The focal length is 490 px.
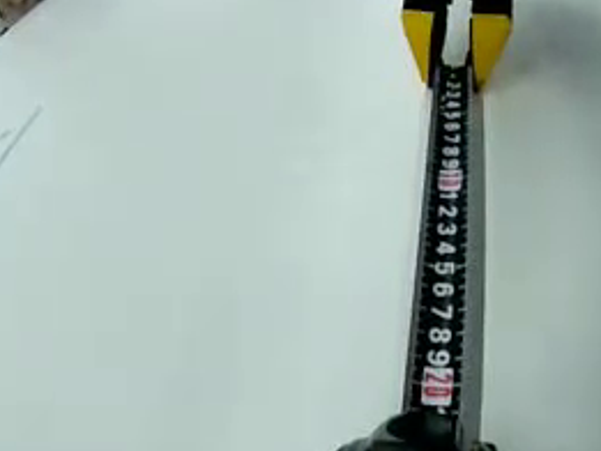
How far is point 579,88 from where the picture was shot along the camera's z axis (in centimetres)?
27.2

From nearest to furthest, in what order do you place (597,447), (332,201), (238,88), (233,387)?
(597,447)
(233,387)
(332,201)
(238,88)

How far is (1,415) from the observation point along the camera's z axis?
0.22 m

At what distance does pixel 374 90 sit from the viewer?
31.0 centimetres

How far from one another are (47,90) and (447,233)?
1.664ft

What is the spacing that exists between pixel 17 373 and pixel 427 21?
1.017 ft

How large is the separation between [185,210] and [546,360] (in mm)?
207

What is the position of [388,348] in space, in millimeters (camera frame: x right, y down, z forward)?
(35, 50, 190)

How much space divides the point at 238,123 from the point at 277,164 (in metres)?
0.06

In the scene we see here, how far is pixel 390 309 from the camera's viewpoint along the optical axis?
7.96 inches

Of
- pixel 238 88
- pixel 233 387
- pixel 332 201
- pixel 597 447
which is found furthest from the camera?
pixel 238 88

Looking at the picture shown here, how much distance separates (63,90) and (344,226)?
16.32 inches

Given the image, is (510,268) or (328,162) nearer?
(510,268)

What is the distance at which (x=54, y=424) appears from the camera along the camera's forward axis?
20.7 centimetres

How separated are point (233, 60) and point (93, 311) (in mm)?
235

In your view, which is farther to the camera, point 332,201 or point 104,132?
point 104,132

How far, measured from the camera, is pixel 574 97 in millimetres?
266

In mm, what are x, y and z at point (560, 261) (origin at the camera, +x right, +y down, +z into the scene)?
(116, 12, 196)

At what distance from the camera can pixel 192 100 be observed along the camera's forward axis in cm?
36.5

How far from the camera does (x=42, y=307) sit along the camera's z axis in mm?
265

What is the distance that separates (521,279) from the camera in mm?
196

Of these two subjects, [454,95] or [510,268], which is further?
[454,95]

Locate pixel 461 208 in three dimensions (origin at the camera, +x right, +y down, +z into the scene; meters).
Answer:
(0.075, -0.010, 0.221)
